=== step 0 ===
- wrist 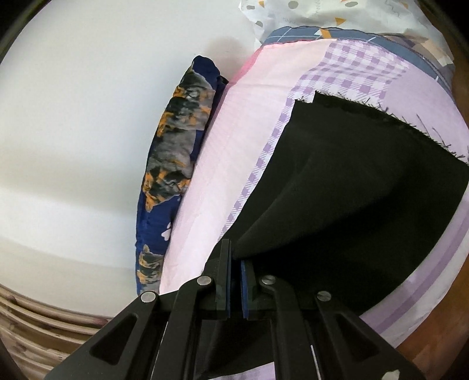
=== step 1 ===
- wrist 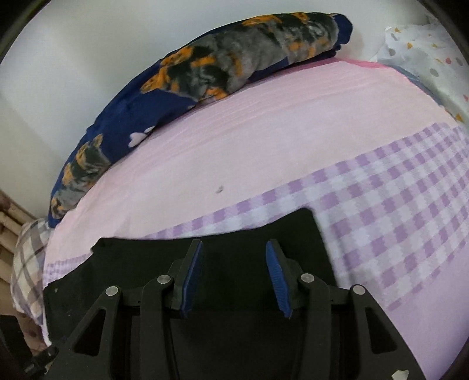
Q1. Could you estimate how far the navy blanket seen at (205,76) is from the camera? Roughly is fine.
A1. 10 in

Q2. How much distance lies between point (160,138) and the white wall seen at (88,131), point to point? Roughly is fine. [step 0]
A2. 11 in

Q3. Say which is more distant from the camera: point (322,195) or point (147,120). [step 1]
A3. point (147,120)

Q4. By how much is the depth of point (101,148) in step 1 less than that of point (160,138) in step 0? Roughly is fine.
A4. 4 in

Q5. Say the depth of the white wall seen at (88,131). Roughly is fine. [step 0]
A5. 16 in

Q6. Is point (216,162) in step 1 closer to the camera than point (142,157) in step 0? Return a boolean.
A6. true

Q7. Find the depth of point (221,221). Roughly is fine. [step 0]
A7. 13 in

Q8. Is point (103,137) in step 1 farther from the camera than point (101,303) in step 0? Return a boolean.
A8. false

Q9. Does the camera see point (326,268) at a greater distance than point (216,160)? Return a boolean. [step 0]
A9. false

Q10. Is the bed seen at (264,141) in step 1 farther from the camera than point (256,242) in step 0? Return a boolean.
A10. true

